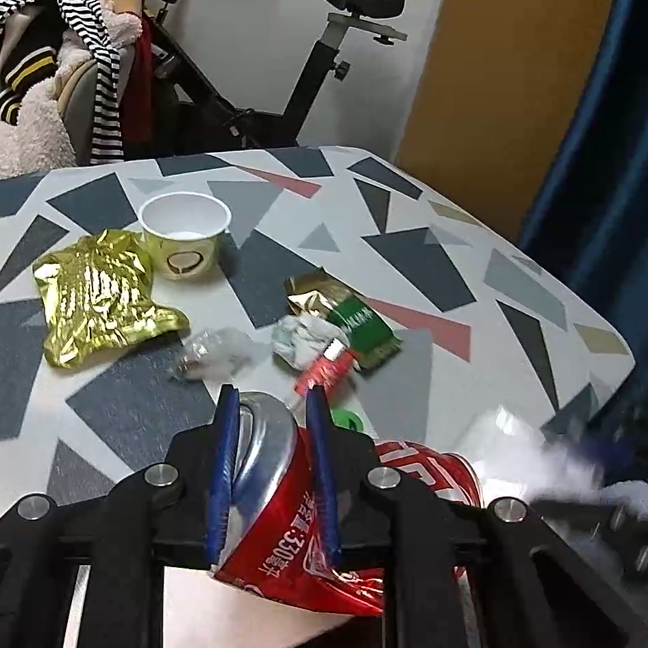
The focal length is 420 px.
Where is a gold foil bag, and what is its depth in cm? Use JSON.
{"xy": [95, 285], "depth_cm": 32.4}
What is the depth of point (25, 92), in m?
0.606
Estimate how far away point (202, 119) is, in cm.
104.8
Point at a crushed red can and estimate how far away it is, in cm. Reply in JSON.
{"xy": [274, 557], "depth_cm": 9.5}
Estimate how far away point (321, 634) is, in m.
0.183
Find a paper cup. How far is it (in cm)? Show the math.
Position in the image: (171, 244)
Endpoints: (144, 235), (220, 235)
Size in the image = 220 - 144 = 76 px
Real size ≈ 6.7 cm
Depth = focal length × real size / size in the image = 420 × 6.7 / 76 = 37.0 cm
